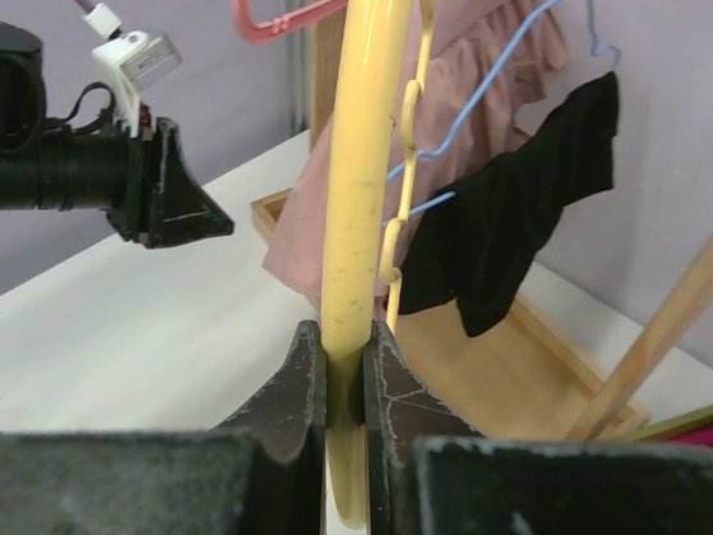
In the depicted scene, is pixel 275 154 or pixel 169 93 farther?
pixel 275 154

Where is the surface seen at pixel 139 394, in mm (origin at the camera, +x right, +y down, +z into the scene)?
(-267, 157, 671)

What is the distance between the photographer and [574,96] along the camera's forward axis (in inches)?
20.93

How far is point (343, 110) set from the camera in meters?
0.10

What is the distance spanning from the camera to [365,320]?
0.12m

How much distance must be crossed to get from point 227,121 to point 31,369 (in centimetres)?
50.4

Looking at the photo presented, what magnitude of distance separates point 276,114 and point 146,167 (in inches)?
26.06

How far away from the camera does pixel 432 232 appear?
0.41 m

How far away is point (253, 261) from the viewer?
2.717 feet

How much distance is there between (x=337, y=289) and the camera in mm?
111

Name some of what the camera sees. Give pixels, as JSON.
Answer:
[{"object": "blue wire hanger", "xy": [505, 57]}]

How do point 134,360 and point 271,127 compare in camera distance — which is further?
point 271,127

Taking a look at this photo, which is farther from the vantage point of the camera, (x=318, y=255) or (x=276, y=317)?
(x=276, y=317)

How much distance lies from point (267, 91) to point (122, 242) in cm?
37.5

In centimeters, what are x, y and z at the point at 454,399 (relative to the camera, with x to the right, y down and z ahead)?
(12.2, 16.6, 68.7)

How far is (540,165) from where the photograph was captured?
47.6 centimetres

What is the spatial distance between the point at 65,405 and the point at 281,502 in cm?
71.8

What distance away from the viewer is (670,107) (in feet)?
2.04
